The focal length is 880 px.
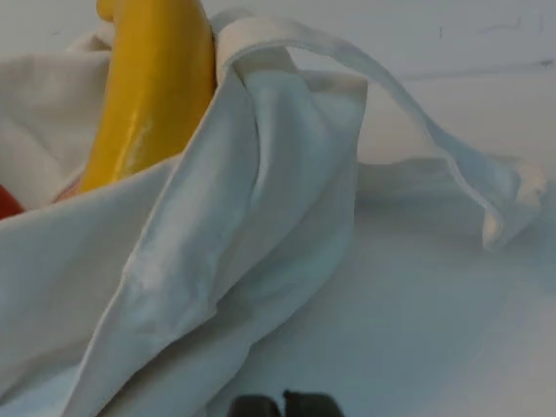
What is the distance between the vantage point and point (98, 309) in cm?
26.1

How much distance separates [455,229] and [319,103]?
0.131 meters

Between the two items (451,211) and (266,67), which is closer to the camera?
(266,67)

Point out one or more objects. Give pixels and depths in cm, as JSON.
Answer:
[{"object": "bag", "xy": [1, 333], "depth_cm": 24.4}]

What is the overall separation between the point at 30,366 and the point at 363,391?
5.34 inches

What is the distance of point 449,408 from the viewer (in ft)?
1.089

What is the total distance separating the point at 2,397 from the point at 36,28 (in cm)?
37.4

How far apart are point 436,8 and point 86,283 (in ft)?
1.299

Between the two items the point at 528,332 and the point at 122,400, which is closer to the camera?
the point at 122,400

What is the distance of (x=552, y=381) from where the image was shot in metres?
0.343

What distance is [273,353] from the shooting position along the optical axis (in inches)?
14.13

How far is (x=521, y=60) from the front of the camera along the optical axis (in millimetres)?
607

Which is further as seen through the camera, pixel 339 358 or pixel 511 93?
pixel 511 93

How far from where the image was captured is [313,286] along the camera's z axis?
0.344m

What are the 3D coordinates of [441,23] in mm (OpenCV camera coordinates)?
(108, -122, 590)

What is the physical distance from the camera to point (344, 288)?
1.291ft

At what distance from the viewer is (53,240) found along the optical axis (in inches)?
9.60

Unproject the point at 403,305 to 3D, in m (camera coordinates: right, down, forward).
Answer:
(0.054, 0.042, 0.383)
